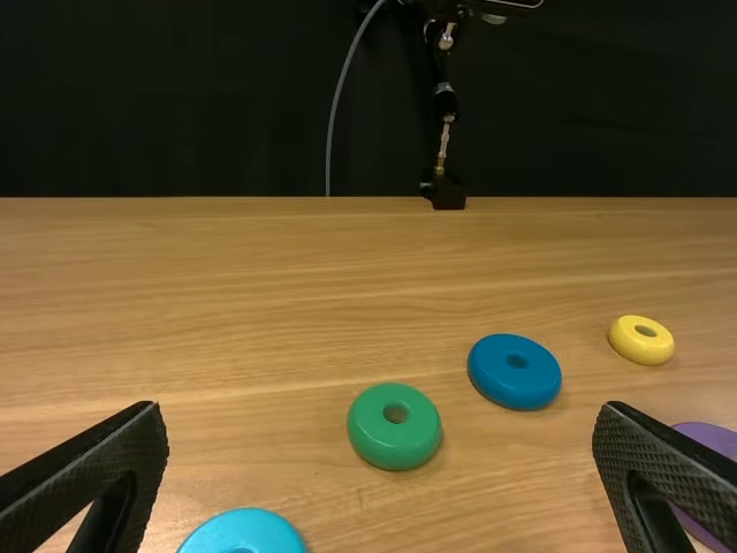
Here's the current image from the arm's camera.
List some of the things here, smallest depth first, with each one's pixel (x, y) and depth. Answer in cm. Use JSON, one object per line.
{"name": "green ring", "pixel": [393, 426], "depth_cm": 26.4}
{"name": "blue ring", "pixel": [511, 371], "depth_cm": 31.6}
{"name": "yellow ring", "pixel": [639, 339], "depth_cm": 36.3}

